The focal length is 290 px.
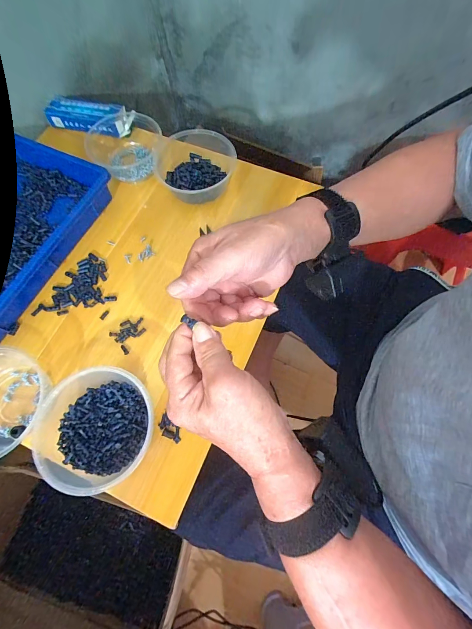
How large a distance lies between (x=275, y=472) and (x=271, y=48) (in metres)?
0.823

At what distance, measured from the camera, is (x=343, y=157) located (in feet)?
2.772

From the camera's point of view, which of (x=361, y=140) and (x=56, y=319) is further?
(x=361, y=140)

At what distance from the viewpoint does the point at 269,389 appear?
0.880m

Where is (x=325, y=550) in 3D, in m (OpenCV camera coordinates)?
(0.058, 0.154, 0.186)

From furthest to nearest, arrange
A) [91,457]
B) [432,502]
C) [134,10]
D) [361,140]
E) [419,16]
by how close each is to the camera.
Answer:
[361,140] → [134,10] → [419,16] → [91,457] → [432,502]

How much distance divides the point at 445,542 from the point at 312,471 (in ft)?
0.360

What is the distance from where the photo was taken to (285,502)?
192 millimetres

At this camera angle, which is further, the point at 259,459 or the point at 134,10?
the point at 134,10

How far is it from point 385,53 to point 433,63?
11.6cm

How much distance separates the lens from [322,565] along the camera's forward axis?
0.186 metres

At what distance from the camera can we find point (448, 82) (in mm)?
634

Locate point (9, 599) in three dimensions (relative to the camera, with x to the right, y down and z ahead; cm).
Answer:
(-50.7, 63.9, 64.0)

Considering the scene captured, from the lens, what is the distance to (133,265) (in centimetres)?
47.9

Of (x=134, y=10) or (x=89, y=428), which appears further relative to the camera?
(x=134, y=10)

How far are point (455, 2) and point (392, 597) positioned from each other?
81.9cm

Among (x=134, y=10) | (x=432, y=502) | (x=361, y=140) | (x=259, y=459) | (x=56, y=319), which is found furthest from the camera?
(x=361, y=140)

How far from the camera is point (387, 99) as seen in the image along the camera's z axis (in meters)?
0.681

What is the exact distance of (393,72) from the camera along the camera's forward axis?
646 mm

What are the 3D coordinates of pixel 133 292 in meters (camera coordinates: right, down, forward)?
(-0.167, -0.036, 0.465)

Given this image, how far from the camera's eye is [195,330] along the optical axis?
23.1cm

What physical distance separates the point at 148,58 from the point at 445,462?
1.018 meters

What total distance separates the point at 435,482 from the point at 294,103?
0.850m
